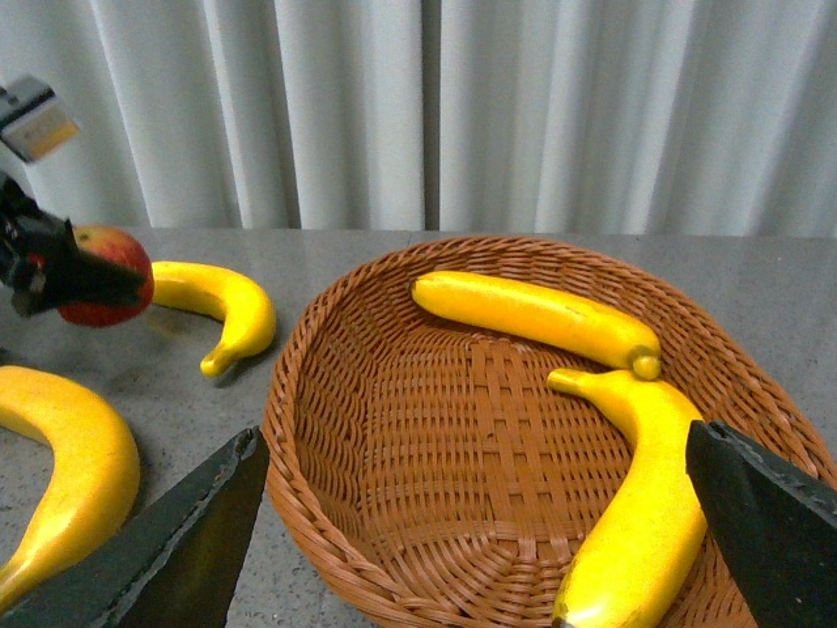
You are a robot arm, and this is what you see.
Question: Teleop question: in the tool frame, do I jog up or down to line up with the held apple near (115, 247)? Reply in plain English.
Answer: In the gripper's frame, the vertical direction toward the held apple near (115, 247) is down.

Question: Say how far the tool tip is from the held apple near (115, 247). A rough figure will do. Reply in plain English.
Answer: From the fingertips, the distance to the held apple near (115, 247) comes to 14 inches.

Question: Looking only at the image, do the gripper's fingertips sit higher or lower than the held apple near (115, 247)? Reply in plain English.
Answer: In the image, the gripper's fingertips appear lower than the held apple near (115, 247).

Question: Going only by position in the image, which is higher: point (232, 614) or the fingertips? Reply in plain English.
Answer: The fingertips are higher in the image.

